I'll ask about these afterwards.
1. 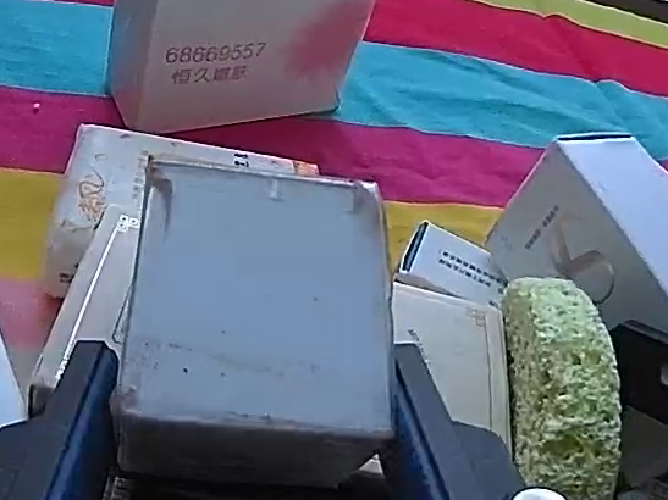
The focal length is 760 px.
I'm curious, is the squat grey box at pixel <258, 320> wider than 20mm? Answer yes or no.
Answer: yes
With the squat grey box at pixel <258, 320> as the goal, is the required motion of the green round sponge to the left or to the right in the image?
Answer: left
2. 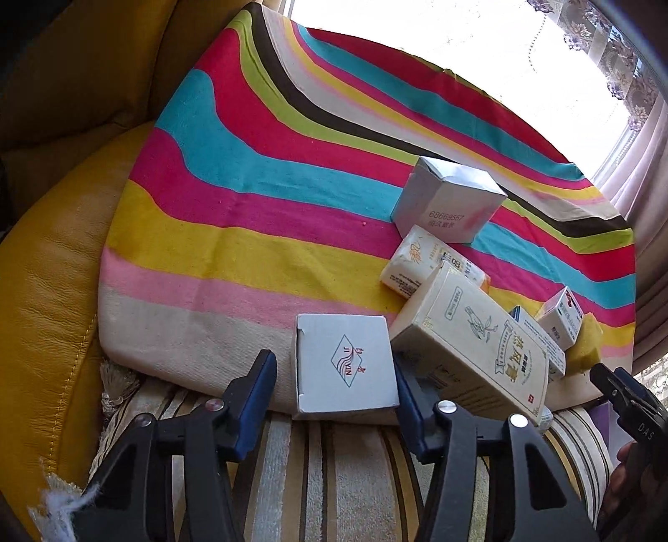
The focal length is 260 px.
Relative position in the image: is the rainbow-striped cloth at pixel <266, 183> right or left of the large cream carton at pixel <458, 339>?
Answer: left
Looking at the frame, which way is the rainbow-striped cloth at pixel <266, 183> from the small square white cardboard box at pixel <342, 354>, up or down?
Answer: up
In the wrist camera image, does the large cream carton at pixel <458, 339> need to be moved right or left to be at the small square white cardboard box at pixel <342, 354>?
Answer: left
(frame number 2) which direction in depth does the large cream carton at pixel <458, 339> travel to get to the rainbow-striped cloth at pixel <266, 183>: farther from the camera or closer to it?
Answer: farther
